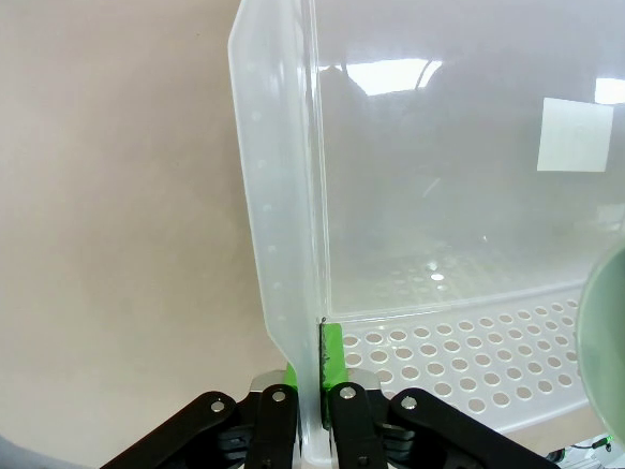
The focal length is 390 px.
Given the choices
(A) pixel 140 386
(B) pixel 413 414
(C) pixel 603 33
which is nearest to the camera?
(B) pixel 413 414

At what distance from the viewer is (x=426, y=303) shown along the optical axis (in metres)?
0.214

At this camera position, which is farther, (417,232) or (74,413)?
(74,413)

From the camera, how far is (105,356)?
0.769 ft

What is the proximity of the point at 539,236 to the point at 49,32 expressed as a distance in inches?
11.23

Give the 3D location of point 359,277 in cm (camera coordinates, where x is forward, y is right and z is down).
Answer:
(20.6, 2.5, 2.3)

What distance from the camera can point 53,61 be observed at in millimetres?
150

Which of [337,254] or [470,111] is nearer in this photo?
[470,111]

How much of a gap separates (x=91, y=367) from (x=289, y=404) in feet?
0.718

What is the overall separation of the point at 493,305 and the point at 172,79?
0.690 ft

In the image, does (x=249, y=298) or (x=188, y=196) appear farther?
(x=249, y=298)

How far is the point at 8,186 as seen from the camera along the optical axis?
0.180 metres

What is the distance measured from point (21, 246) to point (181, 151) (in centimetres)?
13.3

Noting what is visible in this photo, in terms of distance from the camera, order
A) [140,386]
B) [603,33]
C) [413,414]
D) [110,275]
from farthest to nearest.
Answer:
1. [140,386]
2. [110,275]
3. [603,33]
4. [413,414]

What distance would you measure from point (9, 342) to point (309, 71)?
30.1 cm

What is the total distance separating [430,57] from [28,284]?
0.896 ft

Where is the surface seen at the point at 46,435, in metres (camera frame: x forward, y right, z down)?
(0.294, -0.273, 0.207)

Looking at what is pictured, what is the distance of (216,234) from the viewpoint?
7.57 inches

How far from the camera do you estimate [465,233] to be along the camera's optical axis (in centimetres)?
19.5

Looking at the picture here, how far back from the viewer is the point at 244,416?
0.314 feet

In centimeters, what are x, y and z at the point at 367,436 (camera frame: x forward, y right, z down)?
(8.1, 1.3, 4.6)

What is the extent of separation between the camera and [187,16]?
14.5 cm

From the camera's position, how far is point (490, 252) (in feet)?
0.659
